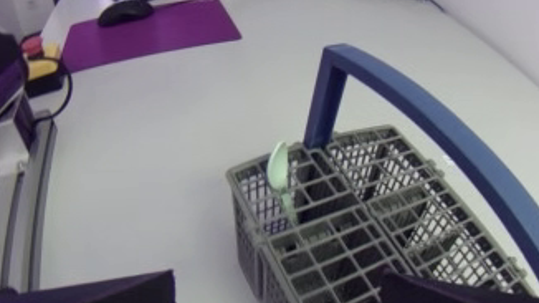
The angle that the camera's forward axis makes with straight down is 47 degrees.
